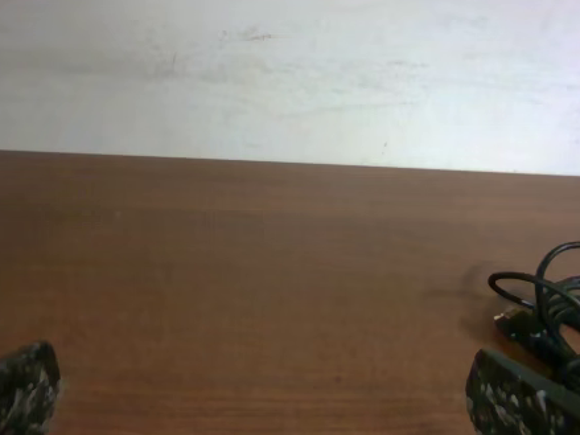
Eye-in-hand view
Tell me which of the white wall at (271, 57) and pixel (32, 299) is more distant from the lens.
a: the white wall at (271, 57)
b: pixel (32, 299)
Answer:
a: the white wall at (271, 57)
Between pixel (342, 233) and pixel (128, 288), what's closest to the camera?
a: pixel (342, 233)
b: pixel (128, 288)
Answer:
b: pixel (128, 288)
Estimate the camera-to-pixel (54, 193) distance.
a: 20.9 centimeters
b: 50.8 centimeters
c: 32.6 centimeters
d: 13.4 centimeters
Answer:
b: 50.8 centimeters
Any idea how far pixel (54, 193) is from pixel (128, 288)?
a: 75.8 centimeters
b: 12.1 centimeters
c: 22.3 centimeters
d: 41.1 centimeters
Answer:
c: 22.3 centimeters
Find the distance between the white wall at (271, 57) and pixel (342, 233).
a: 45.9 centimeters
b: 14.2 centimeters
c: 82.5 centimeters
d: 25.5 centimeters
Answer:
d: 25.5 centimeters
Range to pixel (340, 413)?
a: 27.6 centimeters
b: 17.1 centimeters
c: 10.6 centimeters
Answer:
a: 27.6 centimeters
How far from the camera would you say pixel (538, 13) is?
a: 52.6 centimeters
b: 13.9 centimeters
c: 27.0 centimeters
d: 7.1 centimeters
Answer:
a: 52.6 centimeters
